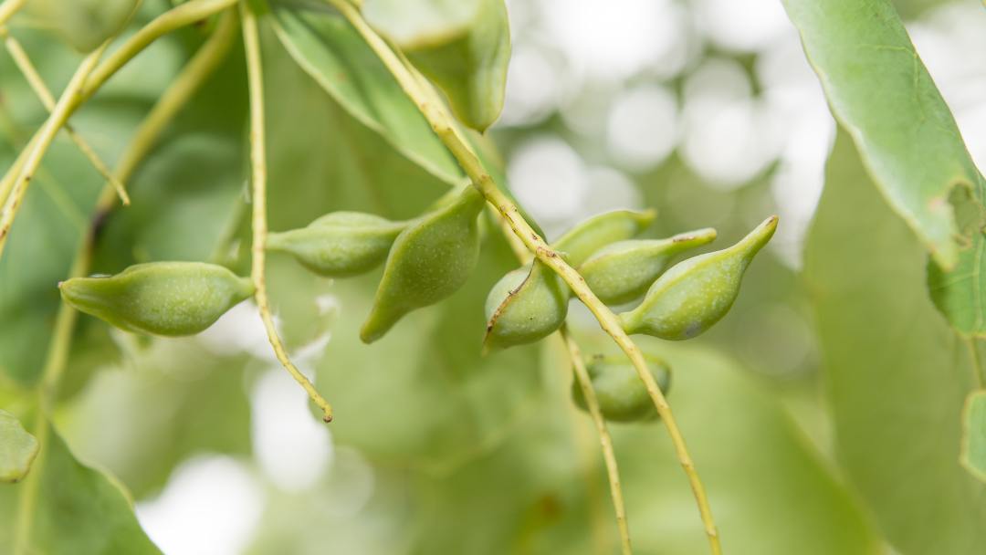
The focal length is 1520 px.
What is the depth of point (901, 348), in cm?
23.7
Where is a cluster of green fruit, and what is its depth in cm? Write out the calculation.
Location: (445, 270)
Endpoints: (60, 285), (736, 285)
Apparent size = 736 - 60 = 676 px
Actual size ≈ 7.9 cm
Distance from the camera = focal length · actual size / apparent size = 1520 · 7.9 / 676 = 17.8 cm
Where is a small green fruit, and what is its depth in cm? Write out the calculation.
Location: (159, 296)
Endpoints: (64, 298), (251, 294)
Apparent size = √((251 - 64)² + (298 - 294)²) = 187 px
Actual size ≈ 2.2 cm
Distance from the camera = focal length · actual size / apparent size = 1520 · 2.2 / 187 = 17.9 cm
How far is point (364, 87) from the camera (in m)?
0.218
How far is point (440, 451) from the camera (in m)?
0.262
